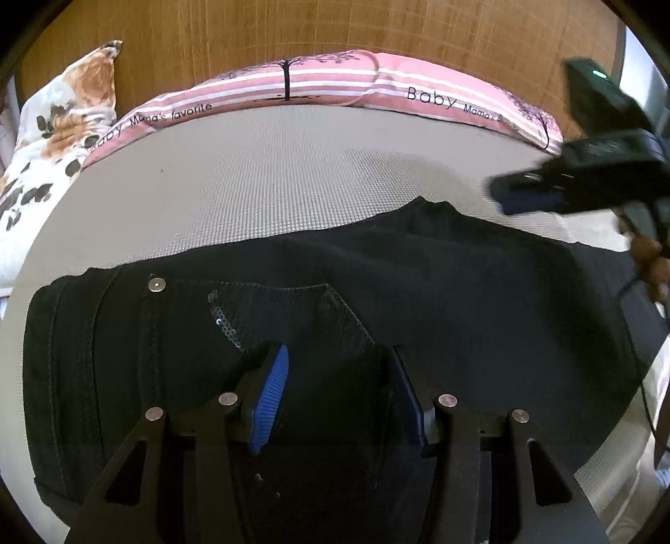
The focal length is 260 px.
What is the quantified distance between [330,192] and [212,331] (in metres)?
0.152

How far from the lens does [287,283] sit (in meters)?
0.138

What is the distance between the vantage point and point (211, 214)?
0.193 meters

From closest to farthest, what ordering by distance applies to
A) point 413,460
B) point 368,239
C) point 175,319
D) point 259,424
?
point 259,424
point 413,460
point 175,319
point 368,239

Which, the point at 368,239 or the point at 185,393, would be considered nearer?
the point at 185,393

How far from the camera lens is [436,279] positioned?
0.151 metres

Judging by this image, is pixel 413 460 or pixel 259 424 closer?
pixel 259 424

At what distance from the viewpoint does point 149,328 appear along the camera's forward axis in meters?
0.112

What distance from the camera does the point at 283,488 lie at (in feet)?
0.266

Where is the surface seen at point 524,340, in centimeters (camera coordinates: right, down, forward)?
(12.4, 3.8, 13.6)

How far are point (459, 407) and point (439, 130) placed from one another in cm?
41.5

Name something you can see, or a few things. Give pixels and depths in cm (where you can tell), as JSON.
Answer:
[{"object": "floral pillow", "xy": [55, 125]}, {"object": "wooden headboard", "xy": [292, 29]}, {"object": "pink striped pillow", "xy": [335, 84], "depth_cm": 31.3}, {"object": "cable", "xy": [645, 402]}, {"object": "sequinned pocket", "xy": [292, 314], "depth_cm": 12.8}, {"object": "beige mattress", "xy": [272, 188], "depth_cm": 21.5}]

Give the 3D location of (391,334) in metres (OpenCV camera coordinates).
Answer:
(0.028, 0.026, 0.128)

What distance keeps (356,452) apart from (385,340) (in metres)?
0.057

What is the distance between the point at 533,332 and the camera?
13.9 centimetres

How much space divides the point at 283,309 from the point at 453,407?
0.091 meters

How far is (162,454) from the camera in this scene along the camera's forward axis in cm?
4.6

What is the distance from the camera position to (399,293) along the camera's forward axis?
0.143 m
